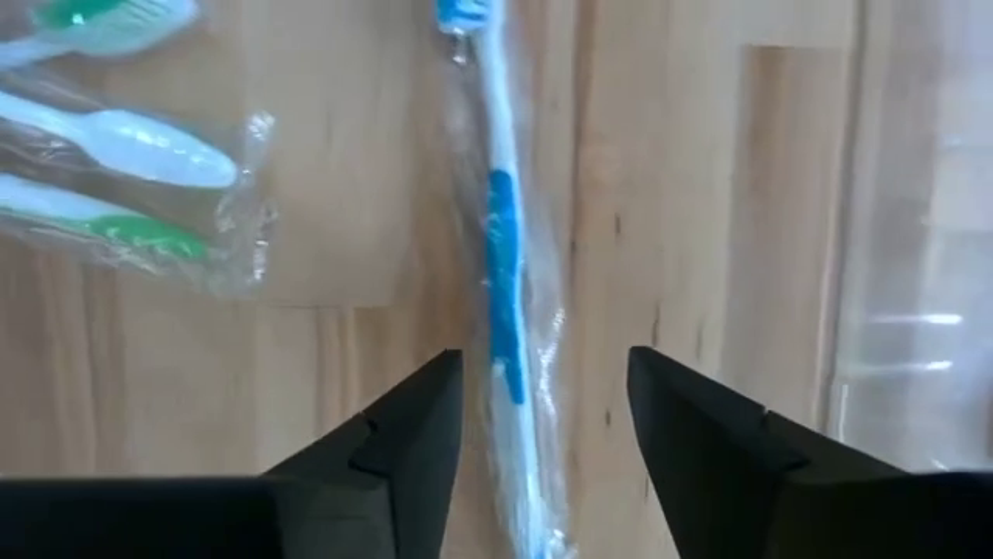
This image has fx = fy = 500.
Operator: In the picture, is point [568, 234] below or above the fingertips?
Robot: Point [568, 234] appears above the fingertips in the picture.
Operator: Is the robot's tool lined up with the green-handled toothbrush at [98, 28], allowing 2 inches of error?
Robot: No
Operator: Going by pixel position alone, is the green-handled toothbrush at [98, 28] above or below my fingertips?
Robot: The green-handled toothbrush at [98, 28] appears above the fingertips in the picture.
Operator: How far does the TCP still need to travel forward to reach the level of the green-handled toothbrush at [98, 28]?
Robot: Something like 1.3 inches.
